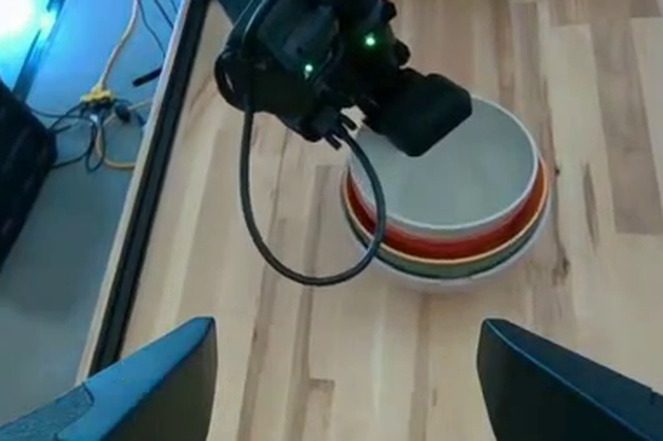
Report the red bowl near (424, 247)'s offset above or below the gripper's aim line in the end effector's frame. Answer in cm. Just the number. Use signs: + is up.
-9.8
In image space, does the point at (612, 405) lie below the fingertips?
yes
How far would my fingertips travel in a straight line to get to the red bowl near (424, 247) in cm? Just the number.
36.5
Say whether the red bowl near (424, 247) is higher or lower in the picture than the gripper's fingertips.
higher
